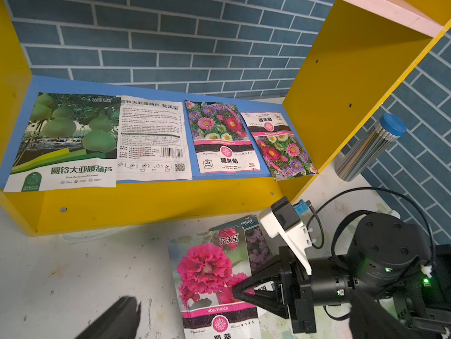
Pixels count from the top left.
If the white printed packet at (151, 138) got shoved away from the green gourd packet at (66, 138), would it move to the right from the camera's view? yes
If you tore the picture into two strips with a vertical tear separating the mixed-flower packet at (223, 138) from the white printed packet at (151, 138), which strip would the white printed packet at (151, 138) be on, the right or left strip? left
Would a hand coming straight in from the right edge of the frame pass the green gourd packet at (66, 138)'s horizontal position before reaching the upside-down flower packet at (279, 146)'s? no
